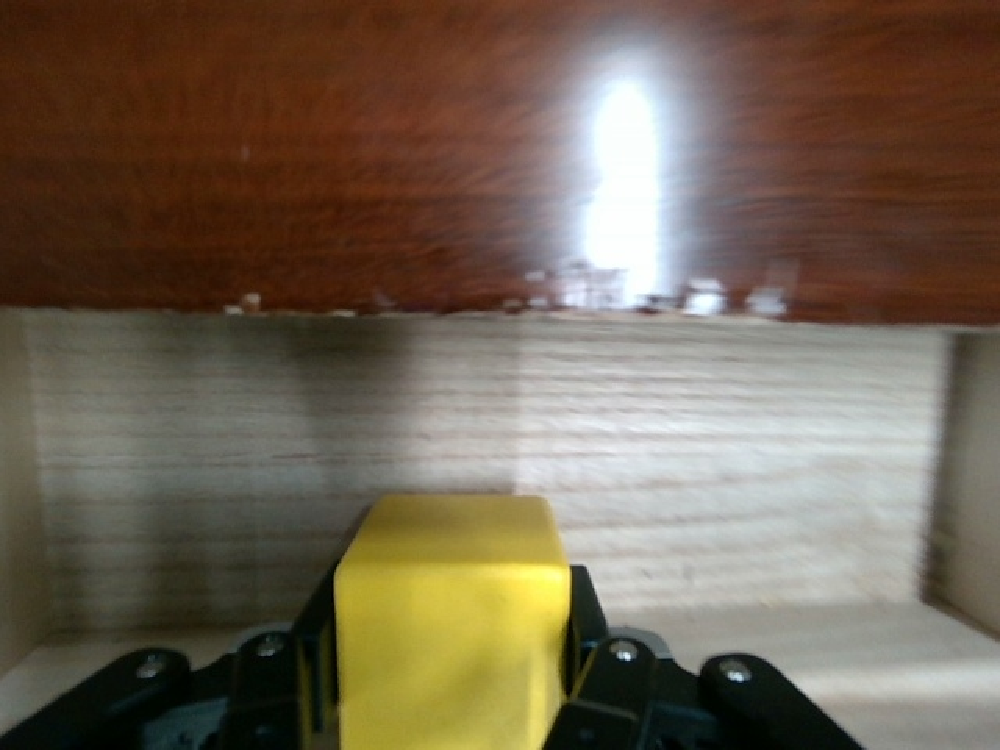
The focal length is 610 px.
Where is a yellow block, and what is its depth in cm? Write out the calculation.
Position in the image: (453, 585)
Opposite edges: (336, 622), (566, 622)
Span in pixels = 566 - 336 = 230 px
Actual span ≈ 4.8 cm
Depth = focal length · actual span / span in pixels = 610 · 4.8 / 230 = 12.7 cm
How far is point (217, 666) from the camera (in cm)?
11.1
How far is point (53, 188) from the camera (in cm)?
9.6
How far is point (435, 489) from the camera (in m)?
0.198
